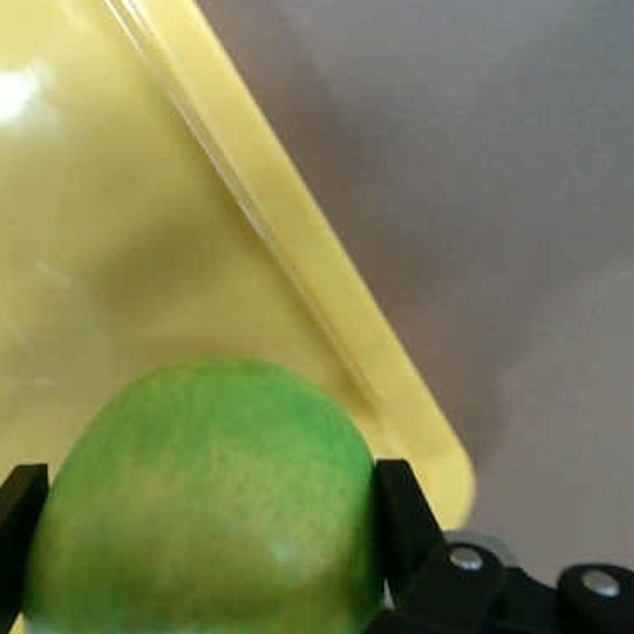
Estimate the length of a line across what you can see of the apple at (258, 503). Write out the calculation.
Physical span ≈ 6.5 cm
Opposite edges: (46, 503), (373, 503)
Span in pixels = 373 - 46 = 327 px
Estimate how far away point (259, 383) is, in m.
0.14
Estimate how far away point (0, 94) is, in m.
0.20
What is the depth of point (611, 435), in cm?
23.9
